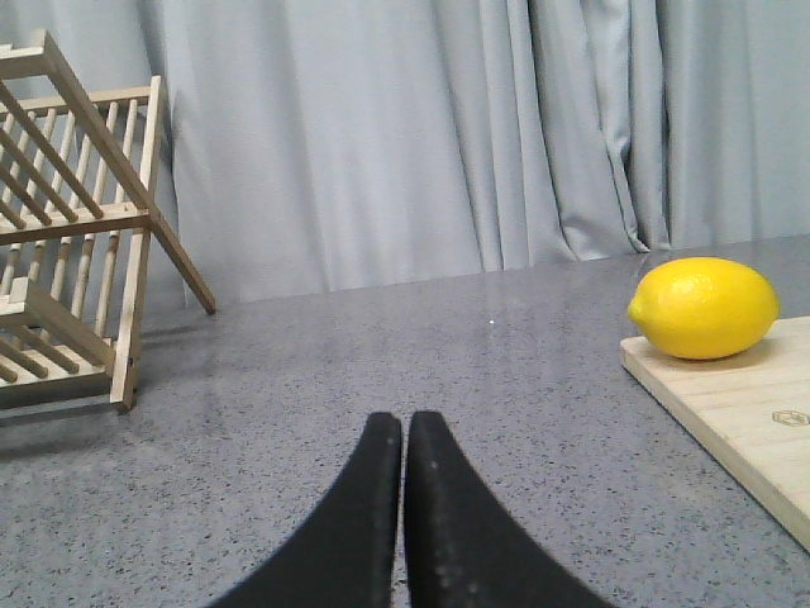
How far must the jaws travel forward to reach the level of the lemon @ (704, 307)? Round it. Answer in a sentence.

Measured along the approach axis, the fingertips are short of the lemon @ (704, 307) by 10 in.

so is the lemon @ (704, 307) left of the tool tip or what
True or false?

false

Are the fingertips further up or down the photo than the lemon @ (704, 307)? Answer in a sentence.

The fingertips are further down in the photo.

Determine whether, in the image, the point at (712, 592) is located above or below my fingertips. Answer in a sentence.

In the image, the point at (712, 592) is below the fingertips.

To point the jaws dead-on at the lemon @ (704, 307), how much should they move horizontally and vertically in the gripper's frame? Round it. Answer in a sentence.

The sideways and vertical offset from the gripper's axis to the lemon @ (704, 307) is 7 in right and 3 in down.

